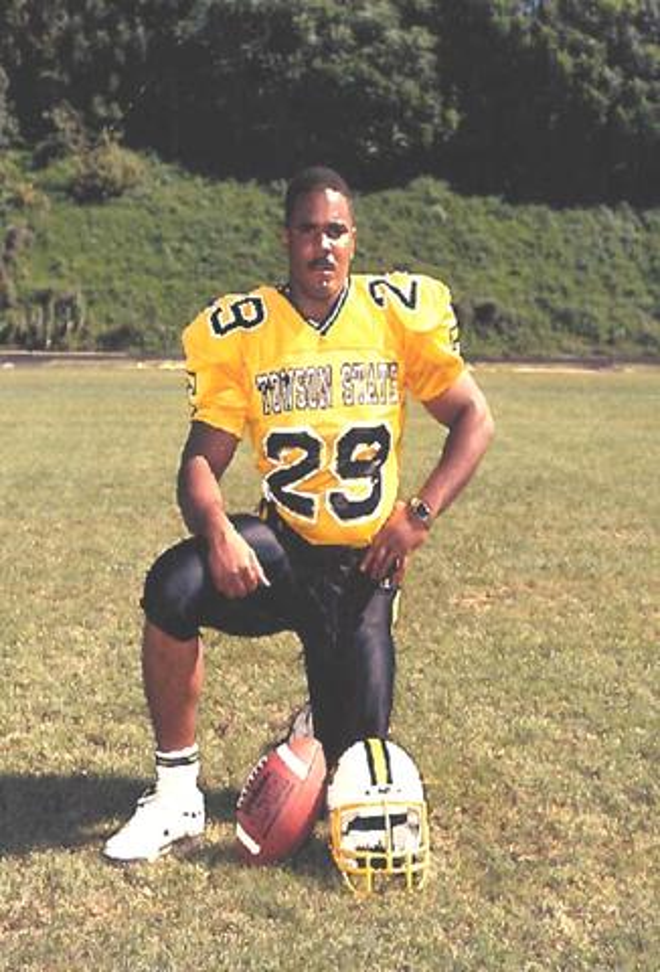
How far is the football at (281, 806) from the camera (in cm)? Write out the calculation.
Edge pixels: (312, 736), (252, 859)
Physical size ≈ 41.4 cm
Size in pixels = sqrt((312 - 252)^2 + (859 - 736)^2) = 137 px
Focal length ≈ 1220 px
Depth = focal length * physical size / size in pixels = 1220 * 41.4 / 137 = 368.7 cm
